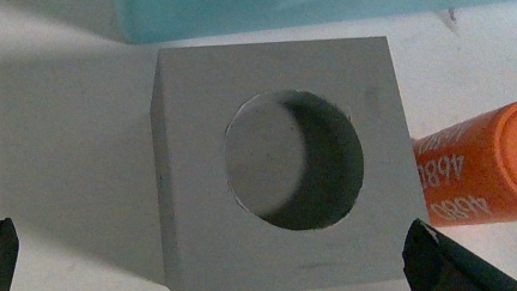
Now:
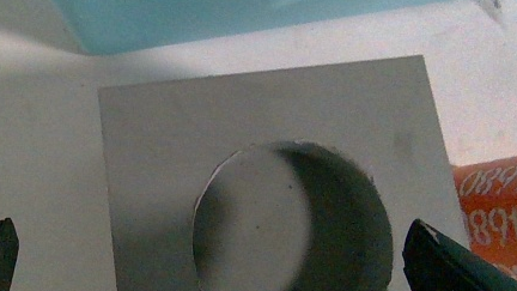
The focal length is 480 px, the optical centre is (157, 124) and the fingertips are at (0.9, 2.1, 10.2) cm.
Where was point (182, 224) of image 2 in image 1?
[218, 143]
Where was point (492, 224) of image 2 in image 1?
[440, 169]
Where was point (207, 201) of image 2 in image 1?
[233, 132]
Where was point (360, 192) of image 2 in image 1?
[341, 129]
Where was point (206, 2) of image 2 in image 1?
[229, 1]
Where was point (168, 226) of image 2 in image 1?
[207, 144]
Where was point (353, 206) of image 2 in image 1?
[336, 141]
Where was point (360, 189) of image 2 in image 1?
[341, 127]
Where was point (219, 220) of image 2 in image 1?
[241, 148]
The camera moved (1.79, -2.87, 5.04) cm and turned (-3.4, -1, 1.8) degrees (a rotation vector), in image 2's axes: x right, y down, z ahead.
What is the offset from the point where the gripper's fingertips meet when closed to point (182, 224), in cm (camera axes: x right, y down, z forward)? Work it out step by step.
Same point in image 1: (218, 143)
Lens distortion: small
Corrected for the turn = (218, 143) rotated by (3.4, 1, -1.8) degrees = (227, 112)
Disparity in y = 112 − 224 = -112 px
Pixels from centre = 112 − 124 = -12 px
Depth = (focal length × move down − pixels from centre × move ahead) / disparity = (480 × (-2.87) − (-12) × 5.04) / (-112) = (-1377.6 − (-60.48)) / (-112) = -1317.12 / (-112) = 11.8 cm
Right of the camera = (x − centre x) × depth / focal length = (182 − 157) × 11.8 / 480 = 0.6 cm
Down from the camera = (y − centre y) × depth / focal length = (224 − 124) × 11.8 / 480 = 2.5 cm
From the fingertips = (right, down, depth) − fingertips = (0.6, 2.5, 11.8) − (0.9, 2.1, 10.2) = (-0.3, 0.4, 1.6) cm
Between the fingers? maybe
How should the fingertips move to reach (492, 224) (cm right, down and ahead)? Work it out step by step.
Same point in image 1: (440, 169)
Lens distortion: small
Corrected for the turn = (440, 169) rotated by (3.4, 1, -1.8) degrees = (451, 132)
Disparity in y = 132 − 224 = -92 px
Pixels from centre = 132 − 124 = 8 px
Depth = (focal length × move down − pixels from centre × move ahead) / disparity = (480 × (-2.87) − 8 × 5.04) / (-92) = (-1377.6 − 40.32) / (-92) = -1417.92 / (-92) = 15.4 cm
Right of the camera ≈ 10.9 cm
Down from the camera ≈ 3.3 cm
From the fingertips = (right, down, depth) − fingertips = (10.9, 3.3, 15.4) − (0.9, 2.1, 10.2) = (10.0, 1.2, 5.2) cm
Between the fingers? no
